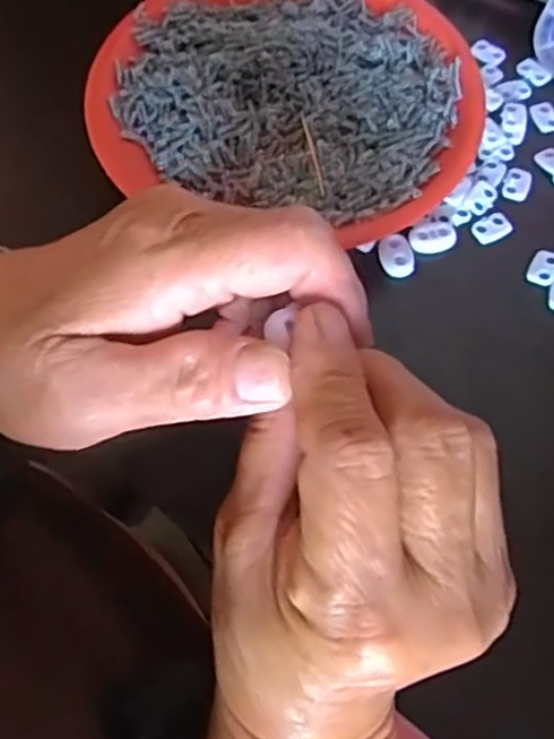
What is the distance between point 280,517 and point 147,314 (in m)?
0.064

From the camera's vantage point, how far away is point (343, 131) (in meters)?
0.377

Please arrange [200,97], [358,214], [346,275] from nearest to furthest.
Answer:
1. [346,275]
2. [358,214]
3. [200,97]

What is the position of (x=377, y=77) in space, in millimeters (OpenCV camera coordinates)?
(53, -154, 384)

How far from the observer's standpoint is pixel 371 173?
0.356m

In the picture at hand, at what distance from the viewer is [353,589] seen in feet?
0.554

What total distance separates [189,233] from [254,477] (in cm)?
6.8

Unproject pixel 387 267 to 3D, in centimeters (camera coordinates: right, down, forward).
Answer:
(5.2, -4.8, 34.9)

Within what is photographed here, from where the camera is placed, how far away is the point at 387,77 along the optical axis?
0.383 m

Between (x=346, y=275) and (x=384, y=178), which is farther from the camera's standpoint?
(x=384, y=178)

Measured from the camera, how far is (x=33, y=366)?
0.184m

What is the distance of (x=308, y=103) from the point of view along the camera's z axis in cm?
38.1

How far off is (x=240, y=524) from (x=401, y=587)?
0.048 meters

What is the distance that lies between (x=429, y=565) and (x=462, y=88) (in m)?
0.277

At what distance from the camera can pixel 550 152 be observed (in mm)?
380

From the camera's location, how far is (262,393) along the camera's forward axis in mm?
191

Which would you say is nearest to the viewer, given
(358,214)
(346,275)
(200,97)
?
(346,275)

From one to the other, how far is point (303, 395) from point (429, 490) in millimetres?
37

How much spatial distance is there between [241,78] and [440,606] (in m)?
0.300

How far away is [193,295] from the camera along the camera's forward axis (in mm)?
186

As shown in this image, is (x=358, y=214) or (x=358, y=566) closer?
(x=358, y=566)

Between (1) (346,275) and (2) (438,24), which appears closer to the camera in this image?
(1) (346,275)

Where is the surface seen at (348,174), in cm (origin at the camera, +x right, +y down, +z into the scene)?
(3.5, -9.5, 35.8)
